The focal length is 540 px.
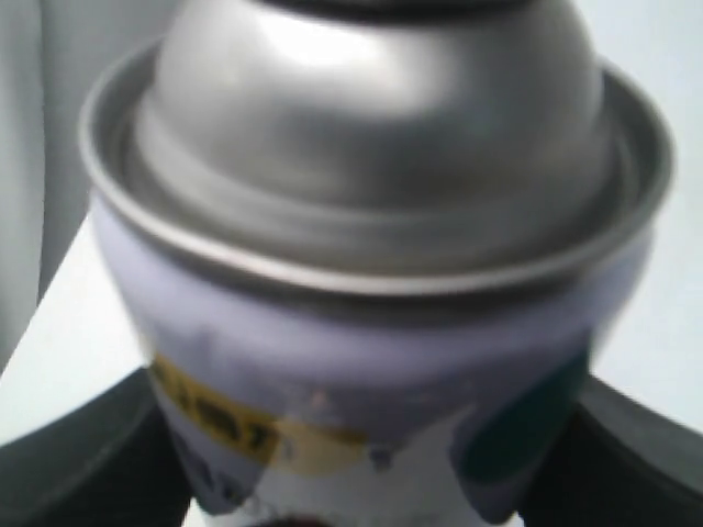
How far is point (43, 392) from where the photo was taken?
0.431 m

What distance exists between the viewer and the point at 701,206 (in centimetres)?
20.1

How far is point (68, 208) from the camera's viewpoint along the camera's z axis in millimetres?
664

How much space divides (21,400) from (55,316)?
73 mm

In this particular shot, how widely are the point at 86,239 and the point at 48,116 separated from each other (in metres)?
0.235

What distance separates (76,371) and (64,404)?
0.026 metres

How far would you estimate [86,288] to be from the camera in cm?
43.4

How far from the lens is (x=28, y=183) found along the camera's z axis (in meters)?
0.618

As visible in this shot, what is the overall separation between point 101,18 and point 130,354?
0.403 m

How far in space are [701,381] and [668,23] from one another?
141 mm

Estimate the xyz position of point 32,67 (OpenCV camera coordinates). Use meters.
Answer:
(-0.333, -0.180, 0.573)

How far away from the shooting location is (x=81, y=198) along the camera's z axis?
0.670 metres

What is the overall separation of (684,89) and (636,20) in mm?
39

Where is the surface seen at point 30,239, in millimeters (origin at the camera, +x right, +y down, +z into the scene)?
(-377, 1, 645)

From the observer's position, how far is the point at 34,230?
2.114 feet

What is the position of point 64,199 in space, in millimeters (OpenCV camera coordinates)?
(-343, -48, 656)

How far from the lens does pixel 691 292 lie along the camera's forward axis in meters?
0.198

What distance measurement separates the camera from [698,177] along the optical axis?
0.204 m
